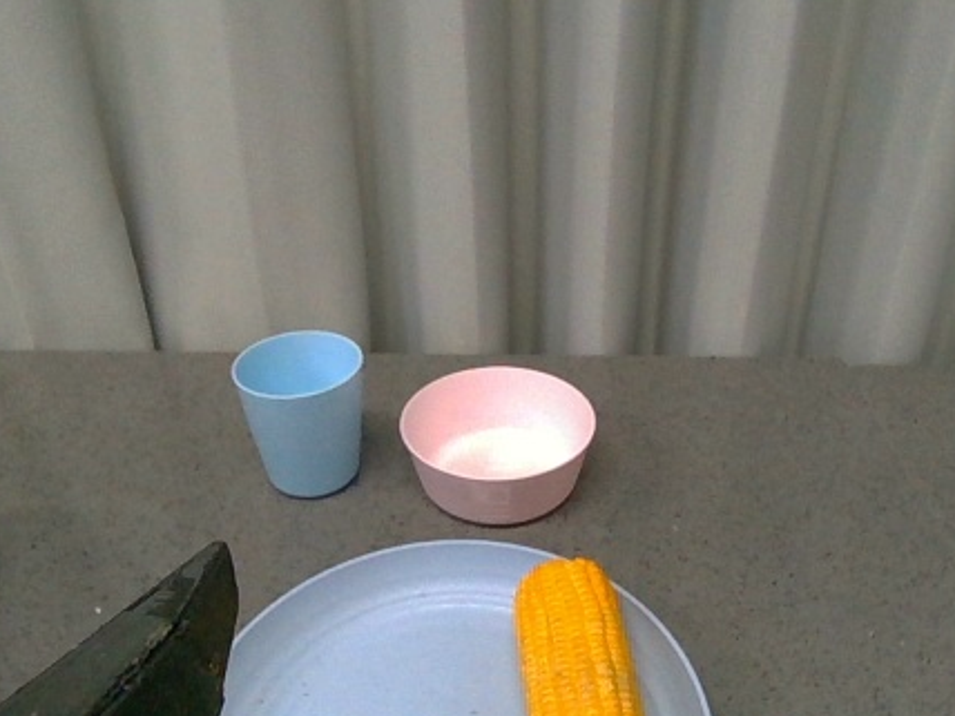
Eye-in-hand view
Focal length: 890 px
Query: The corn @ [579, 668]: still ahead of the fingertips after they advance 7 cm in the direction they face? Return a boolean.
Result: True
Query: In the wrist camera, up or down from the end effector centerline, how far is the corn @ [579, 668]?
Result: Jog 22 cm down.
